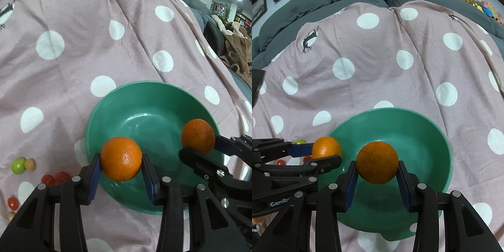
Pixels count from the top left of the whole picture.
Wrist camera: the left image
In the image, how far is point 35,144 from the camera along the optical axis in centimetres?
19.7

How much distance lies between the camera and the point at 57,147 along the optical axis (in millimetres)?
199

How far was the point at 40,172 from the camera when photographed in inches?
7.24

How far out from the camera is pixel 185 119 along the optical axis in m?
0.223

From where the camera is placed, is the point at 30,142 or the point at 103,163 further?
the point at 30,142

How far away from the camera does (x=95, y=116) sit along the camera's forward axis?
166mm

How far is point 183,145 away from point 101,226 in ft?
0.566

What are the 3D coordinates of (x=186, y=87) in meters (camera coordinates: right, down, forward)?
(0.185, -0.116, 0.315)

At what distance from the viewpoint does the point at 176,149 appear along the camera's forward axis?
0.716 feet

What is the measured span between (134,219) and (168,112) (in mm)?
210

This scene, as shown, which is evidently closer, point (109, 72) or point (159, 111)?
point (159, 111)

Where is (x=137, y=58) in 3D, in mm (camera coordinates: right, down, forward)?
(36, -202, 313)

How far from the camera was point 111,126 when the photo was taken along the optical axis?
0.211m

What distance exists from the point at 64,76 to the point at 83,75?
0.052m

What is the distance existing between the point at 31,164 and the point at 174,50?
0.487 metres

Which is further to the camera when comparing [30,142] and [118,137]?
[30,142]

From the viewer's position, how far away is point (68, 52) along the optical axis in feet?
0.714
